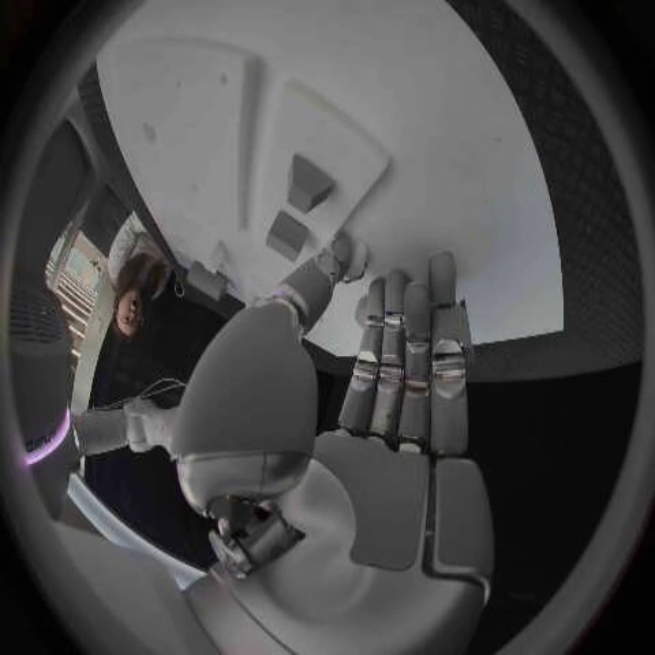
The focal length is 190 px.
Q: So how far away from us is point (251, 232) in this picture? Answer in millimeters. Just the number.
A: 139
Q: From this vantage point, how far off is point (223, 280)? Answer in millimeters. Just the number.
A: 241
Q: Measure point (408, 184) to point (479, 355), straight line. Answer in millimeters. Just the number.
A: 185
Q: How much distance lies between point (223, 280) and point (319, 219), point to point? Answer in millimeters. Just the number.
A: 209
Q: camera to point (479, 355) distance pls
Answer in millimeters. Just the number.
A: 168
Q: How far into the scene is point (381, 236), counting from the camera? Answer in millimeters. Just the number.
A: 103
